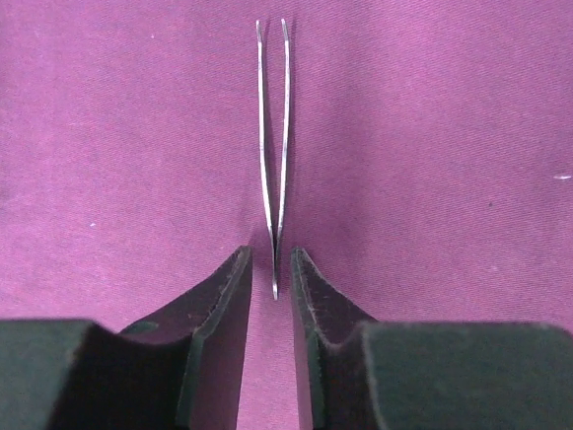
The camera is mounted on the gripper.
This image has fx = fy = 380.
3D dist the surface at (423, 249) to the surface at (266, 374): 3 in
depth at the surface at (11, 302): 7 in
the surface at (423, 249) depth estimate: 6 in
camera depth of the surface at (266, 374): 7 in
viewer distance to the surface at (97, 53): 6 in
Euclidean distance the surface at (490, 297) to the surface at (357, 58): 4 in
distance camera to the surface at (357, 58): 5 in
more distant of the surface at (491, 325) / the surface at (490, 297): the surface at (490, 297)
